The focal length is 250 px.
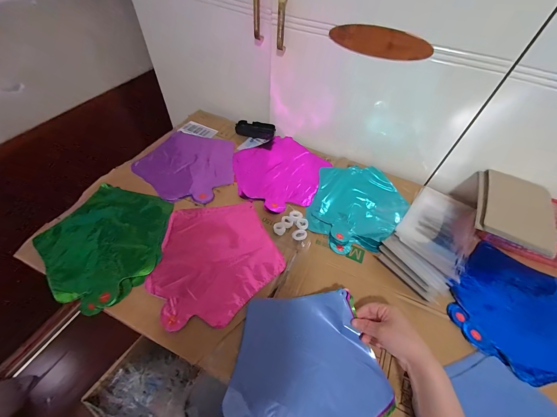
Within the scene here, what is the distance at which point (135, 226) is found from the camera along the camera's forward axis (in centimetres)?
52.1

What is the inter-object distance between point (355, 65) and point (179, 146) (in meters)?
0.488

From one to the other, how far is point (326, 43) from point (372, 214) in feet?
1.344

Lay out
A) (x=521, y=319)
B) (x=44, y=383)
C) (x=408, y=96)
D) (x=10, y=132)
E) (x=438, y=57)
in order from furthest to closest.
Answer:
1. (x=44, y=383)
2. (x=10, y=132)
3. (x=408, y=96)
4. (x=438, y=57)
5. (x=521, y=319)

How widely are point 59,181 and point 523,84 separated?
1.210 meters

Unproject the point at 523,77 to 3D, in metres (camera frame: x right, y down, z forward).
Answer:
(0.441, -0.237, 0.458)

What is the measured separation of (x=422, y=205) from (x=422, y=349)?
1.150 feet

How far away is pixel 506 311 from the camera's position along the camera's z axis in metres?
0.466

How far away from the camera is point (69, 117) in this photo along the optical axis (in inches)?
31.19

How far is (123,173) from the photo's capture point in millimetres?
587

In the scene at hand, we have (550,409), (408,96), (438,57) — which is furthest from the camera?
(408,96)

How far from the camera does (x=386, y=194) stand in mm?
609

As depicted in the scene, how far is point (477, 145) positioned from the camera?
57.1cm

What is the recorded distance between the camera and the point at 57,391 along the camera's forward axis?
100.2cm

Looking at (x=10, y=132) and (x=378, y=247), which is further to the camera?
(x=10, y=132)

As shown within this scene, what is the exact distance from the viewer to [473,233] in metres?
0.558

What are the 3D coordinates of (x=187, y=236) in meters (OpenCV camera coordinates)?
(-0.184, 0.056, 0.512)

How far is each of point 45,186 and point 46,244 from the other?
431mm

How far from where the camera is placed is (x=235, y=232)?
0.519 m

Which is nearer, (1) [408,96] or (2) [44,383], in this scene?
(1) [408,96]

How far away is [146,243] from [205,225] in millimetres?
116

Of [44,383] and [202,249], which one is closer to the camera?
[202,249]

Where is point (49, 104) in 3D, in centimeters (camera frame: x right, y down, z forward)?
(-77.6, -35.3, 86.0)
